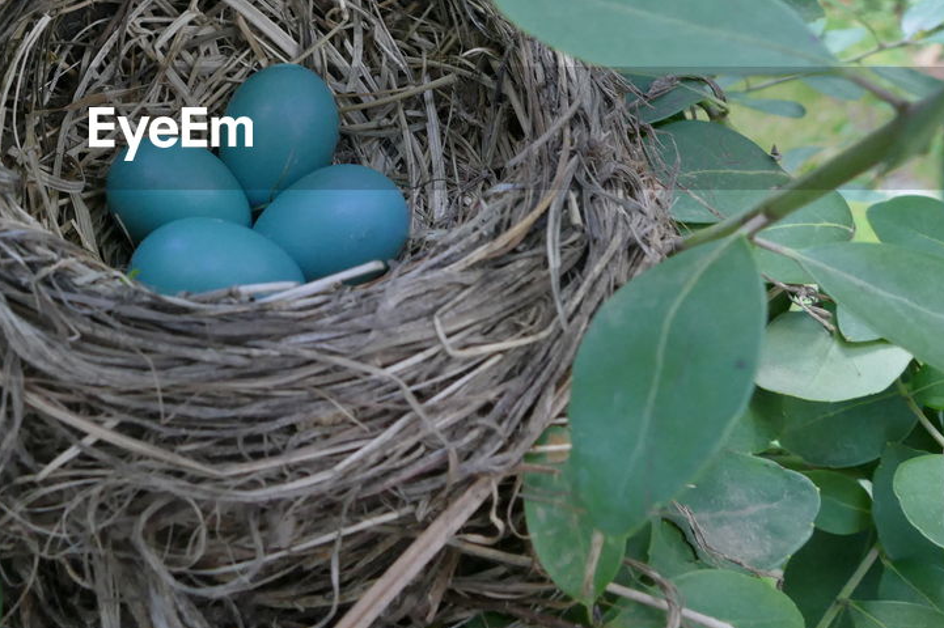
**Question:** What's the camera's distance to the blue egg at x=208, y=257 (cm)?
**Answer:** 27.4 cm

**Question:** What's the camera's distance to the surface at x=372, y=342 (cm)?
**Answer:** 21.6 cm

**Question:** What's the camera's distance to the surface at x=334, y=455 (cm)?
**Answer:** 20.0 cm

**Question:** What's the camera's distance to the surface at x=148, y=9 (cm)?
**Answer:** 31.2 cm

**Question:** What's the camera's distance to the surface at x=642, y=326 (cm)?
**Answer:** 16.3 cm

